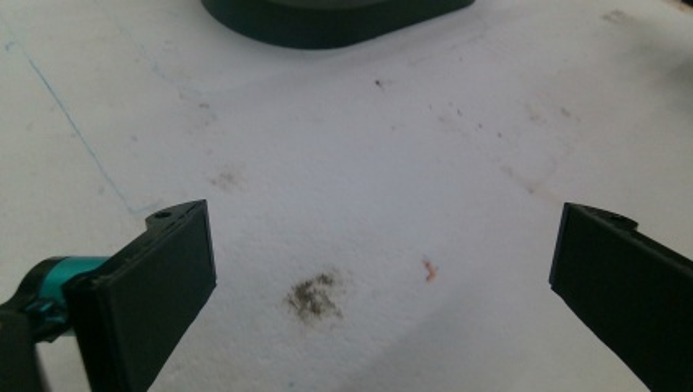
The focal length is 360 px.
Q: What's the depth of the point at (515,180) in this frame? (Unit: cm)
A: 21.5
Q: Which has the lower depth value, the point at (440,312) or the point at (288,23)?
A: point at (440,312)
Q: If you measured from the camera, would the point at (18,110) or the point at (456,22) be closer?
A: point at (18,110)
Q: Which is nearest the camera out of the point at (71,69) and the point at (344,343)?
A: point at (344,343)
